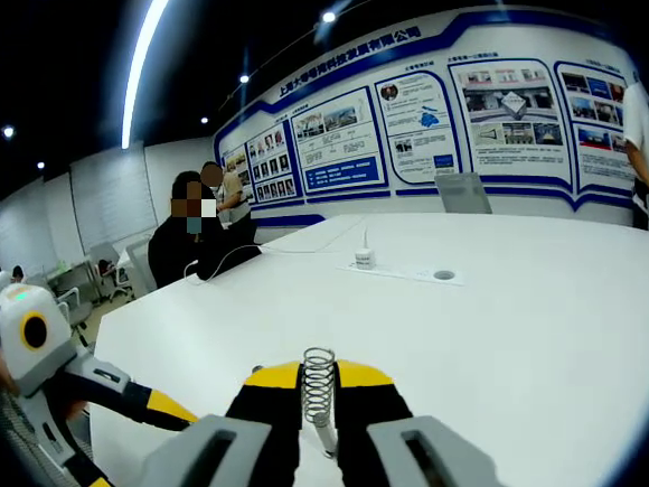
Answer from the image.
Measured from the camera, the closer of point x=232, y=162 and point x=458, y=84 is point x=458, y=84.
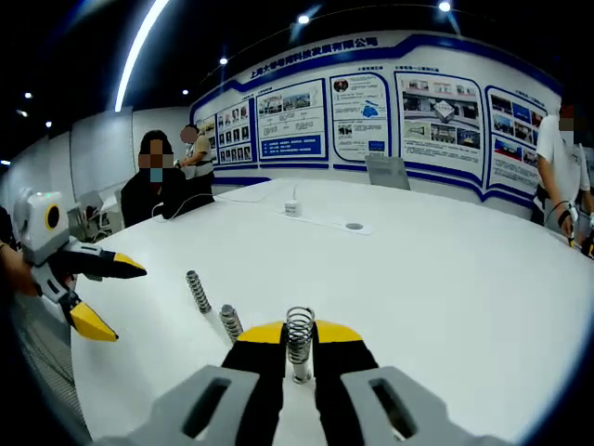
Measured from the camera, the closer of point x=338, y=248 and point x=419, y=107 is point x=338, y=248.
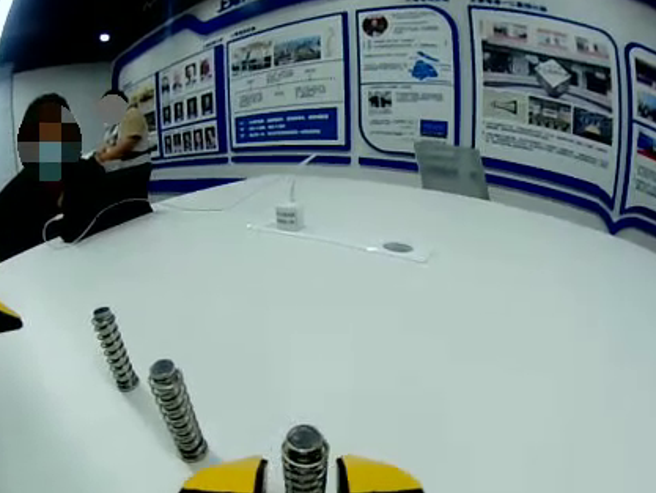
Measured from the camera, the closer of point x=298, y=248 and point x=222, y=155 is point x=298, y=248.
